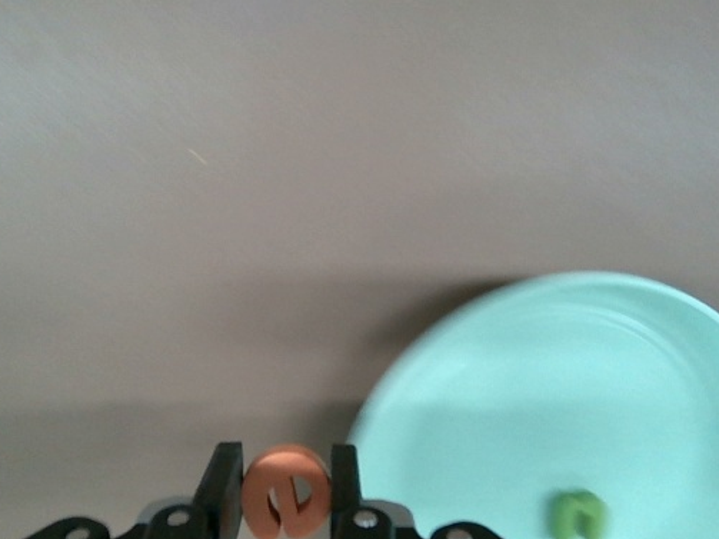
Range to the point at (x=20, y=425)? roughly 21.8 cm
At what distance from the camera does the point at (x=100, y=99) appear? roughly 20.7 cm
What's the distance from my viewpoint to the point at (x=426, y=288)? roughly 23.6 cm
Is it the point at (x=691, y=499) or the point at (x=262, y=105) that's farther from the camera? the point at (x=691, y=499)
Distance of the round pale mint-green plate at (x=665, y=346) from camera < 50 cm? Return a boolean. true
Please estimate how far the point at (x=100, y=99) lies from the point at (x=426, y=288). roughly 15.0 cm
How far does the point at (x=117, y=426) lie from the point of view of this shot? roughly 22.4 cm
